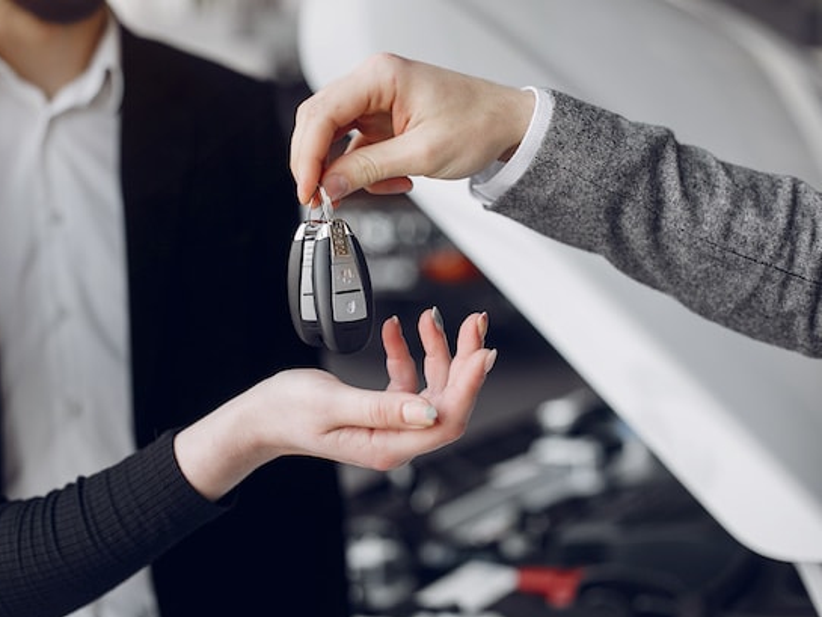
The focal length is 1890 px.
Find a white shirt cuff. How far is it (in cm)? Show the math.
Location: (521, 157)
Edge pixels: (481, 201), (552, 95)
Apparent size = √((552 - 481)² + (201 - 95)²) = 128 px
Physical size ≈ 6.9 cm
Depth = focal length · physical size / apparent size = 1890 · 6.9 / 128 = 101.9 cm
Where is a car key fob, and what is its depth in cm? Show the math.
Location: (329, 284)
Edge pixels: (320, 190), (340, 352)
Apparent size = √((340 - 320)² + (352 - 190)²) = 163 px
Physical size ≈ 8.2 cm
Depth = focal length · physical size / apparent size = 1890 · 8.2 / 163 = 95.1 cm
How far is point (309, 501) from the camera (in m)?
1.37
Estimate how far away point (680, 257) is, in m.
1.06
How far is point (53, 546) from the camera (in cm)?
105.1
